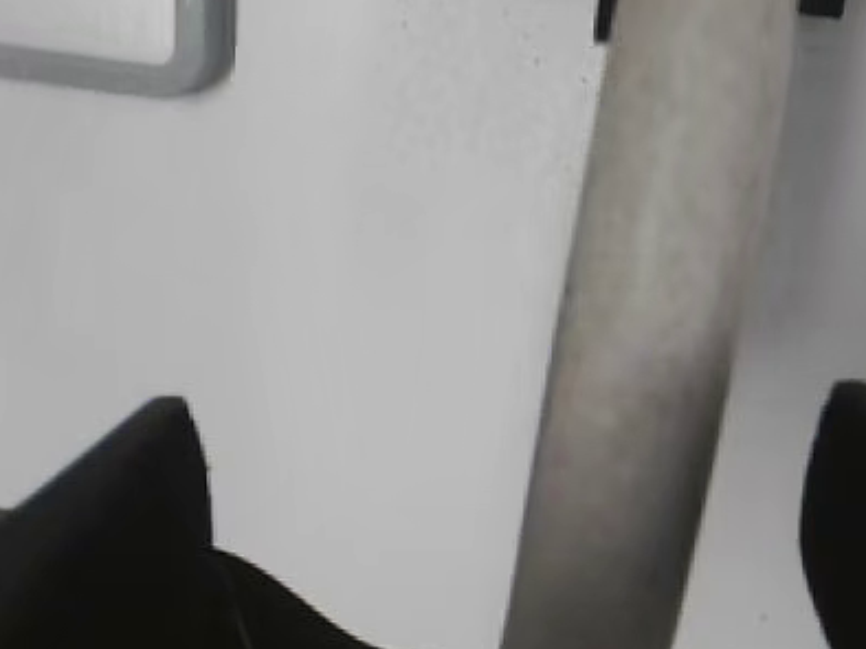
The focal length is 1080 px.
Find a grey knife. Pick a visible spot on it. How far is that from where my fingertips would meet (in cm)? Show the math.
Where the fingertips would meet: pixel (510, 478), depth ~ 12.1 cm
Grey knife: pixel (682, 271), depth ~ 9.5 cm
Ahead = object depth - fingertip depth = 9.5 - 12.1 = -2.6 cm
Right of the fingertips ~ 1.5 cm
Down from the fingertips ~ -2.4 cm
Total distance = sqrt(ahead**2 + right**2 + down**2) = sqrt((-2.6)**2 + 1.5**2 + (-2.4)**2) = 3.8 cm
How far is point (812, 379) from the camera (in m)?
0.26
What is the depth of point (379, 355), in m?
0.27
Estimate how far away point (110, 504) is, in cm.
9.4
